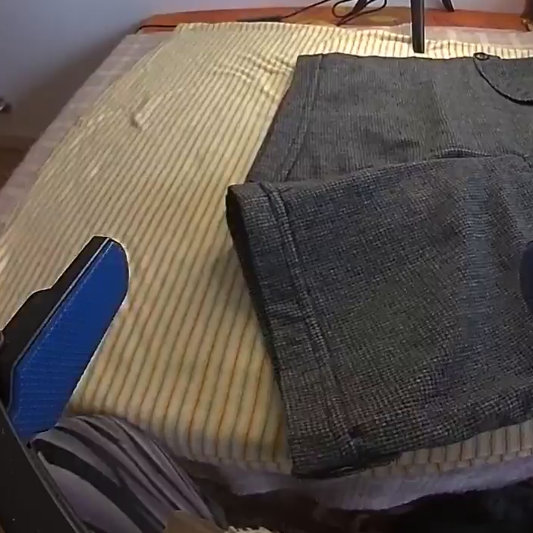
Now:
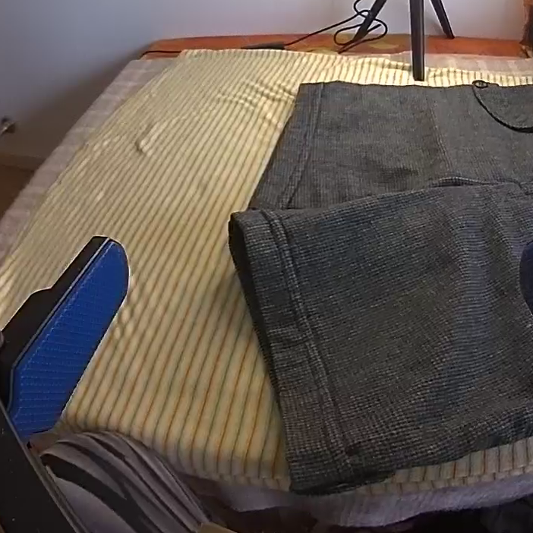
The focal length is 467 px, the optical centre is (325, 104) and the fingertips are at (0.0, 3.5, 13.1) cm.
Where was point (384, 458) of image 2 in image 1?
[388, 439]
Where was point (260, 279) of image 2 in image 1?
[259, 254]
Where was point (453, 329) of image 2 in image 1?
[457, 304]
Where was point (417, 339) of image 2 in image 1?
[420, 314]
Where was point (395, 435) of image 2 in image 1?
[400, 415]
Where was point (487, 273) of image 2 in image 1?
[492, 247]
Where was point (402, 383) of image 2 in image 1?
[406, 361]
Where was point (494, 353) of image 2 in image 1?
[500, 329]
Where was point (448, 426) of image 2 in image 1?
[454, 405]
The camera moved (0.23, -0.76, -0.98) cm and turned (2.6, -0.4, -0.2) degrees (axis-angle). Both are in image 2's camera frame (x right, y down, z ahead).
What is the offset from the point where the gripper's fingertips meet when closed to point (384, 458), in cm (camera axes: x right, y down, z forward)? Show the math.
In image 1: (388, 439)
Lens distortion: too large to triangulate
Depth by eye: about 18.7 cm
Right of the camera: about 3.0 cm
Down from the camera: about 18.1 cm
Offset = (right, down, depth) - fingertips = (3.0, 18.1, 18.7) - (0.0, 3.5, 13.1) = (3.0, 14.6, 5.6) cm
Would the fingertips close on that exact spot? no
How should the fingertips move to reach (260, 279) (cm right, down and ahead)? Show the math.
In image 1: (259, 254)
Lens distortion: small
Corrected for the turn = (259, 254) rotated by (-2.6, 0.4, 0.2) degrees = (261, 277)
Shift in y = 277 - 279 = -2 px, too small to triangulate
Depth by eye: about 30.4 cm
Right of the camera: about -4.4 cm
Down from the camera: about 12.1 cm
Offset = (right, down, depth) - fingertips = (-4.4, 12.1, 30.4) - (0.0, 3.5, 13.1) = (-4.4, 8.6, 17.3) cm
Would the fingertips close on that exact spot? no
